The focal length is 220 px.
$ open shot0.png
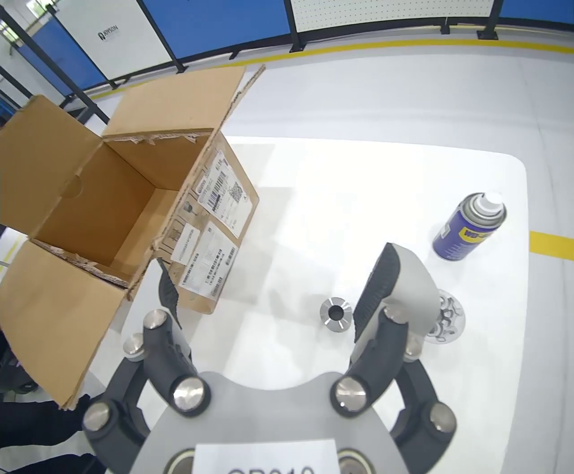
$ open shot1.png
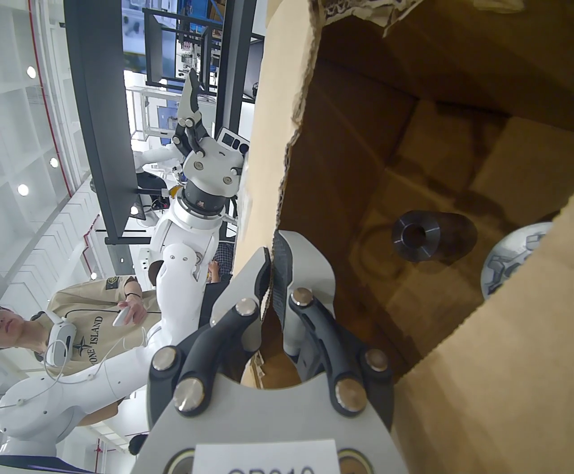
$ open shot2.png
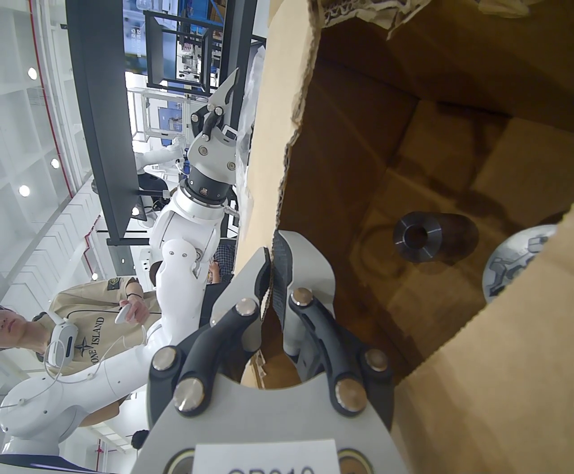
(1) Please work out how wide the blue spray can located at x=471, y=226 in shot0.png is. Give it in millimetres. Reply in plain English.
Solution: I'd put it at 45 millimeters.
